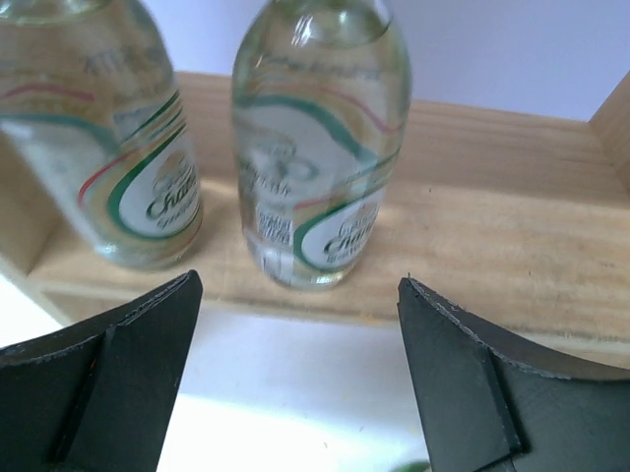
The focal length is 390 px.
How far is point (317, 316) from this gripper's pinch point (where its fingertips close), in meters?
0.057

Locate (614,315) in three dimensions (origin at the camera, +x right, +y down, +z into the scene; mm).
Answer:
(170, 43, 215)

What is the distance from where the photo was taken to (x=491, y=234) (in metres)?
0.241

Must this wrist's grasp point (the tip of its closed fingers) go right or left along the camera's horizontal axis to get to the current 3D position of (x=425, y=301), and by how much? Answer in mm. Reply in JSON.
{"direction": "right", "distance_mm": 40}

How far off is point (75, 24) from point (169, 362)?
105 mm

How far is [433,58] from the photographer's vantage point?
384mm

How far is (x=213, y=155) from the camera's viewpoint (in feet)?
0.841

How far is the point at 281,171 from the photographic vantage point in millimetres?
134

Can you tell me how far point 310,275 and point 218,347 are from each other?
0.250 m

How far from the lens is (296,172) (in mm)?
133

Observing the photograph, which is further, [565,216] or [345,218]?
[565,216]

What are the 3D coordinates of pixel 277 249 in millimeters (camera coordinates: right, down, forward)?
(-16, 5, 171)

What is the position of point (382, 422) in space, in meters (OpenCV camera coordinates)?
(0.066, 0.177, 0.370)

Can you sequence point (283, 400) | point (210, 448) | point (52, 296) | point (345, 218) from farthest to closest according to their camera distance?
point (283, 400), point (210, 448), point (52, 296), point (345, 218)

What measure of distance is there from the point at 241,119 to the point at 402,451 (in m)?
0.347

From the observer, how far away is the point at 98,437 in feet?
0.266

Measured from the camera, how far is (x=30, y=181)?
19.1 centimetres

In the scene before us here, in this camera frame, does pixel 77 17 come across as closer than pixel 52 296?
Yes

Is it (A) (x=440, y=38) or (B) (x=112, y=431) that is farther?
(A) (x=440, y=38)

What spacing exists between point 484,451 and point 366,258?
0.150m

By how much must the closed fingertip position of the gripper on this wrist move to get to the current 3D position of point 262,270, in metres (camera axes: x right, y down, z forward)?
(-0.021, -0.001, 0.055)

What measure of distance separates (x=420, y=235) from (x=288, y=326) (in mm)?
225

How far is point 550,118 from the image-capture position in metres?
0.320

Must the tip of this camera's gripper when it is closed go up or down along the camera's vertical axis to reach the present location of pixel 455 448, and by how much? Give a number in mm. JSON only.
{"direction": "down", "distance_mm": 32}

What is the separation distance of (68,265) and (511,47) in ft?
1.359

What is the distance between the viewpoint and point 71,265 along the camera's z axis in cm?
20.3

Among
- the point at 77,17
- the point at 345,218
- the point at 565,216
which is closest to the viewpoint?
the point at 77,17
